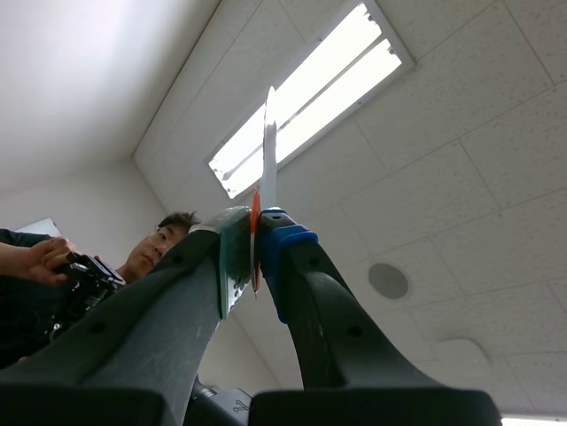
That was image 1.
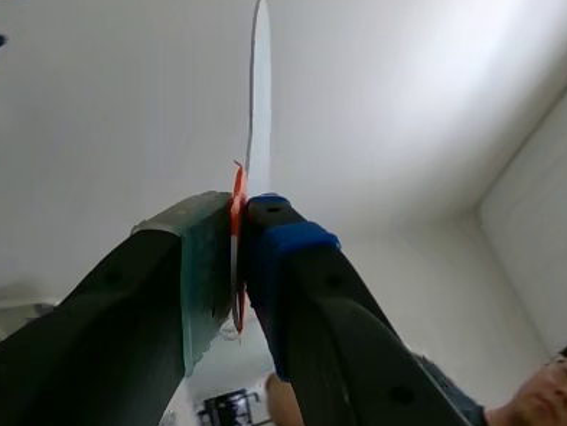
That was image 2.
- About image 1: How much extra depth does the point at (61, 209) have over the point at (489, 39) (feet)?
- Close to 3.3 feet.
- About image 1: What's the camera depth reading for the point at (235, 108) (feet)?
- Looks like 5.3 feet.
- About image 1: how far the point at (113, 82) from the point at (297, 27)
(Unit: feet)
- Roughly 2.8 feet in a straight line.
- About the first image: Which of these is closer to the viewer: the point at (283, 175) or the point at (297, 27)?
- The point at (297, 27) is the nearer one.
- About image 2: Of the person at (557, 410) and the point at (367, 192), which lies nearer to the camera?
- The person at (557, 410), I think.
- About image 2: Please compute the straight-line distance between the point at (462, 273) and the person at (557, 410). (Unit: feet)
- approx 5.0 feet
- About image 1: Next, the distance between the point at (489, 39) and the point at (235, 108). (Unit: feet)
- That's roughly 3.4 feet.
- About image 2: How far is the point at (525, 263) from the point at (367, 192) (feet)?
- 2.5 feet
